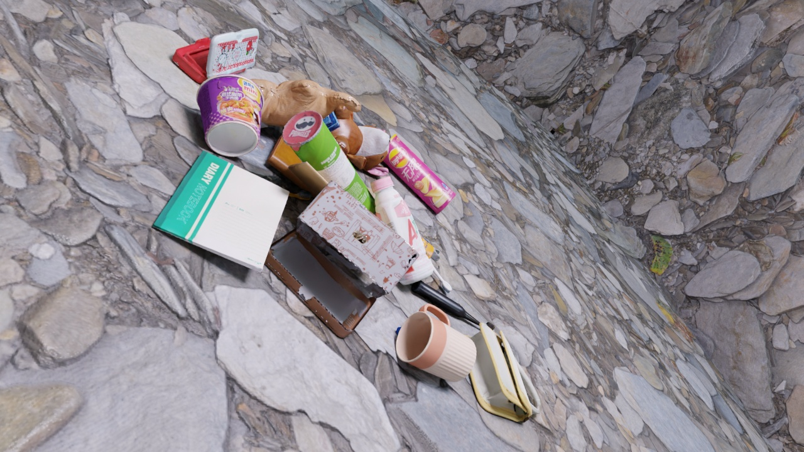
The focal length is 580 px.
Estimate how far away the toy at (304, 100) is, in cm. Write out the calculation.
Opposite edges: (263, 103), (361, 104)
Real size across the view: about 18.0 cm
Size in pixels = sqrt((361 - 263)^2 + (104 - 103)^2) = 98 px
Depth = focal length * real size / size in pixels = 580 * 18.0 / 98 = 106.5 cm
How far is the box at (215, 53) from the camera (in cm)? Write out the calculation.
Opposite edges: (172, 61), (258, 38)
Real size across the view: about 17.2 cm
Size in pixels = sqrt((258 - 172)^2 + (61 - 38)^2) = 89 px
Depth = focal length * real size / size in pixels = 580 * 17.2 / 89 = 112.1 cm
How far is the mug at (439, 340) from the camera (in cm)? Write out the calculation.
Opposite edges: (397, 330), (475, 362)
Real size across the view: about 13.7 cm
Size in pixels = sqrt((475 - 397)^2 + (362 - 330)^2) = 84 px
Depth = focal length * real size / size in pixels = 580 * 13.7 / 84 = 94.6 cm
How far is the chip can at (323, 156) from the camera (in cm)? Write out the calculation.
Opposite edges: (298, 113), (372, 213)
Real size across the view: about 21.6 cm
Size in pixels = sqrt((372 - 298)^2 + (213 - 113)^2) = 124 px
Depth = focal length * real size / size in pixels = 580 * 21.6 / 124 = 101.0 cm
